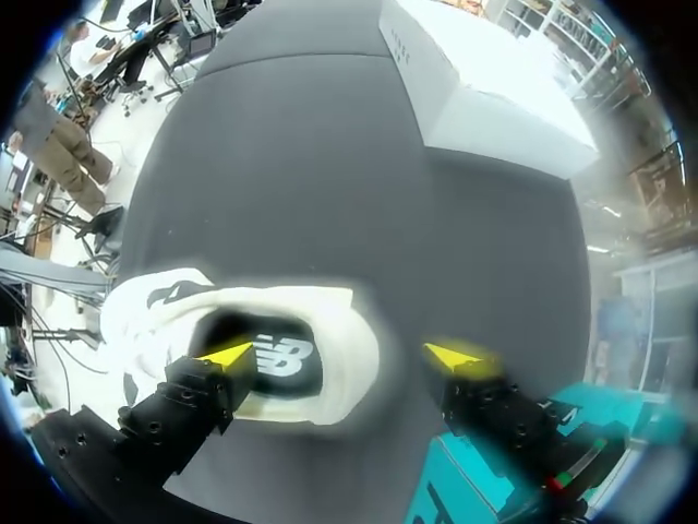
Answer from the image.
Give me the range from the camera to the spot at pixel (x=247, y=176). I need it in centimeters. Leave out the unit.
21.7
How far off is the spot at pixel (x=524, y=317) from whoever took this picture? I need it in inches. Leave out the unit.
7.6
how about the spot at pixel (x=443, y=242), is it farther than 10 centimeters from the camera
Yes.
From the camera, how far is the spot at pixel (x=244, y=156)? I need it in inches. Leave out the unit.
8.7
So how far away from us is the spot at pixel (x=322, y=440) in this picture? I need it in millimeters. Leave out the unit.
176
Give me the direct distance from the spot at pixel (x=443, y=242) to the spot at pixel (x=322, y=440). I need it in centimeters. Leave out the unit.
22.6
